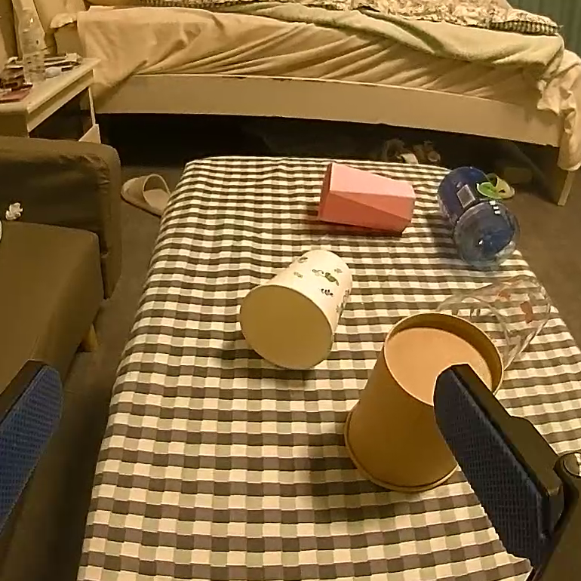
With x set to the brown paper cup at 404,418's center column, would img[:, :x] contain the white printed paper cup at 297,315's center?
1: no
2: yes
2
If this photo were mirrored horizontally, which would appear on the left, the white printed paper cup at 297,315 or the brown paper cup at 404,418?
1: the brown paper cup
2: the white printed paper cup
1
